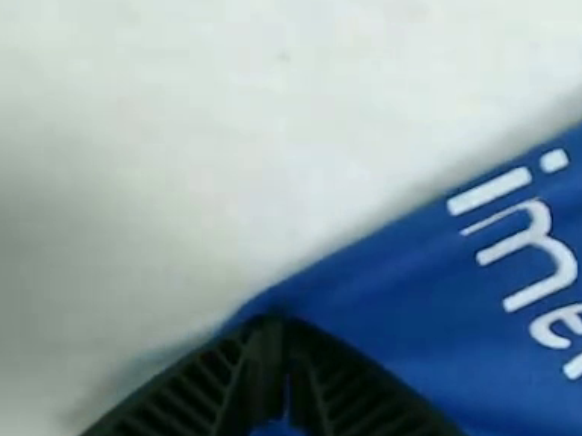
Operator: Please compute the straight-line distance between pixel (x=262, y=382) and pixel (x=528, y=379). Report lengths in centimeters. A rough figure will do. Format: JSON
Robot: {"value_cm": 6}
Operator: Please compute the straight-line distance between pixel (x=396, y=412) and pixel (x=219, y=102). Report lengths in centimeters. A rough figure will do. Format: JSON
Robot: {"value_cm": 6}
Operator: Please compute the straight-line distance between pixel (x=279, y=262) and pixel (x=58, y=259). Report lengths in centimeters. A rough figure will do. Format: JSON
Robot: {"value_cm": 4}
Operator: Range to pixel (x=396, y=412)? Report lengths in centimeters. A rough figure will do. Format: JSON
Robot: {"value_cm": 10}
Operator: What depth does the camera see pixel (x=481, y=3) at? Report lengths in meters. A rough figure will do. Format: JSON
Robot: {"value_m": 0.11}
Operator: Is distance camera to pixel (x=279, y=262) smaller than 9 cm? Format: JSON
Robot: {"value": false}
